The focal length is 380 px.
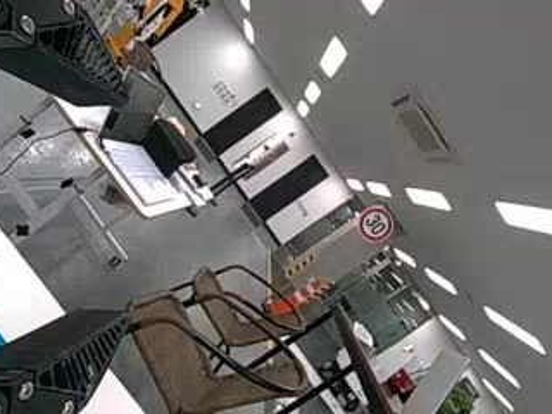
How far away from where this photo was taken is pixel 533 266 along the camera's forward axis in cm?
394.6

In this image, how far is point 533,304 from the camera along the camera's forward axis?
178.90 inches

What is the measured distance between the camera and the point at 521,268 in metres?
4.224

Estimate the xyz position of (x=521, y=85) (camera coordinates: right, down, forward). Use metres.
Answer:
(1.611, -0.799, 2.484)

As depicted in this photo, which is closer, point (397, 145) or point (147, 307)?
point (147, 307)

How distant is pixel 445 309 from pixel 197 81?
8035 millimetres

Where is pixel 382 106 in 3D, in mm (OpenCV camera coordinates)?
(1338, -1279, 4771)

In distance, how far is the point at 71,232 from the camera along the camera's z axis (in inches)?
80.05

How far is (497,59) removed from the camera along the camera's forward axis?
2522mm

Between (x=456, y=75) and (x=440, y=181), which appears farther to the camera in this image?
(x=440, y=181)

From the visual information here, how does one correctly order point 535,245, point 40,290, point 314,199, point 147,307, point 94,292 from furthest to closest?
point 314,199
point 535,245
point 94,292
point 147,307
point 40,290

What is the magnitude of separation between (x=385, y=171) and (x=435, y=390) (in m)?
5.749

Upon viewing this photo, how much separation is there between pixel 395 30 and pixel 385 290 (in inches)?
337.93

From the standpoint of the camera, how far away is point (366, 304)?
1072.3 centimetres

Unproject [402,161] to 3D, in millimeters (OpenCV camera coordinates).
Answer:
(1798, -652, 5379)

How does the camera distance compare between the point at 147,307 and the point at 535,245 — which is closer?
the point at 147,307

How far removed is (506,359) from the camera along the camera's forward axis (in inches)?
280.09

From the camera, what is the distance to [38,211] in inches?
45.70

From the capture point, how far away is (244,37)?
8355 mm

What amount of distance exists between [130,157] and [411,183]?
5.090m

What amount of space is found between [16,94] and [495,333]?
7.604 m

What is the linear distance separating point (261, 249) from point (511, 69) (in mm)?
6020

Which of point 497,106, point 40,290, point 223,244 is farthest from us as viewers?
point 223,244
